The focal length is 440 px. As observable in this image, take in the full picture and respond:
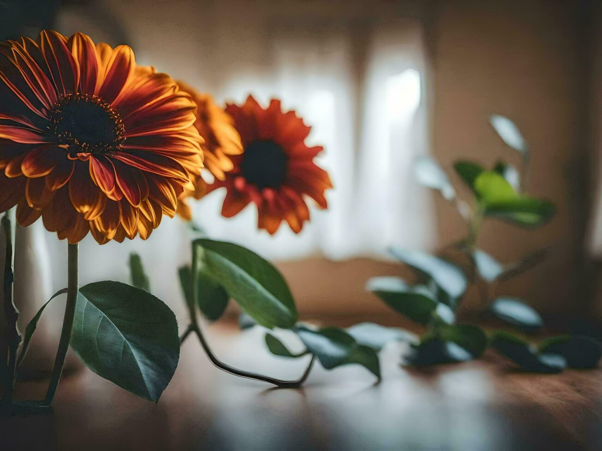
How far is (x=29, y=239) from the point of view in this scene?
0.43 metres

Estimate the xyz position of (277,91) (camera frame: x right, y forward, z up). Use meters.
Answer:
(-0.06, 1.14, 0.35)

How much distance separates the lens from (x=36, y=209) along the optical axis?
27 centimetres

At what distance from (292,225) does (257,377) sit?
16 cm

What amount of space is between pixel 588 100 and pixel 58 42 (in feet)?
3.92

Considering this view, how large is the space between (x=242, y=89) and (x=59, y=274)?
81 cm

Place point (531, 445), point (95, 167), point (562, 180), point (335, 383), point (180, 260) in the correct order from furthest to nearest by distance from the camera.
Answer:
point (562, 180), point (180, 260), point (335, 383), point (531, 445), point (95, 167)

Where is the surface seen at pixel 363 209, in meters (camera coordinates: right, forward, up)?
(0.17, 1.18, 0.04)

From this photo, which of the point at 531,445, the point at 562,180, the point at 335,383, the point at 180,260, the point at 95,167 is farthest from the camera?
the point at 562,180

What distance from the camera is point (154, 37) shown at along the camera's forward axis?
1.02m

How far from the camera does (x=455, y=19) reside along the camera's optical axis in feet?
3.81

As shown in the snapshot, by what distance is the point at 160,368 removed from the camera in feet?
1.01

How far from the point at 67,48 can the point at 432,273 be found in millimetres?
482

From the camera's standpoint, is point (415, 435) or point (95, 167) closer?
point (95, 167)

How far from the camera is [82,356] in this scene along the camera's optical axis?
1.01 ft

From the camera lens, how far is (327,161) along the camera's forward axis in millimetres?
1175

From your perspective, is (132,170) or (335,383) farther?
(335,383)

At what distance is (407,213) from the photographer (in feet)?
3.86

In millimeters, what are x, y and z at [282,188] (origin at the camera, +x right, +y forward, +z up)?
(-18, 430, 36)

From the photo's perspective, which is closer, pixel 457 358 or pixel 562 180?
pixel 457 358

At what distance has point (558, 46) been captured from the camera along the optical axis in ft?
3.68

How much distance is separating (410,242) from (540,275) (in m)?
0.34

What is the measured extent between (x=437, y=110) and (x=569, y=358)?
77 cm
